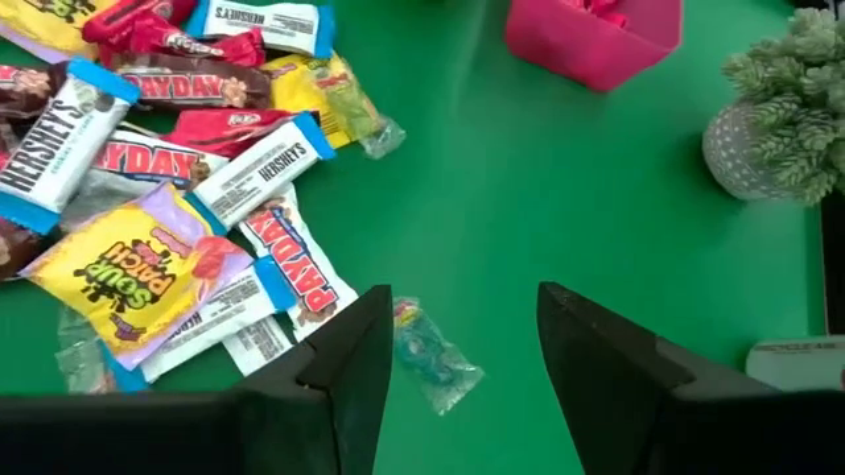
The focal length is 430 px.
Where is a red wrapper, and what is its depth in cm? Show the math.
Location: (218, 131)
Edges: (227, 110), (227, 156)
Apparent size = 156 − 110 = 46 px
Actual size ≈ 2.9 cm
Distance = focal length × actual size / apparent size = 430 × 2.9 / 46 = 27.1 cm
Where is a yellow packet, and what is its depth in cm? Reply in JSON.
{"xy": [297, 94], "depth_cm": 28.8}
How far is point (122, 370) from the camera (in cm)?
21.4
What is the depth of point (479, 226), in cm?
30.8
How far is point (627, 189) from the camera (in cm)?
35.4
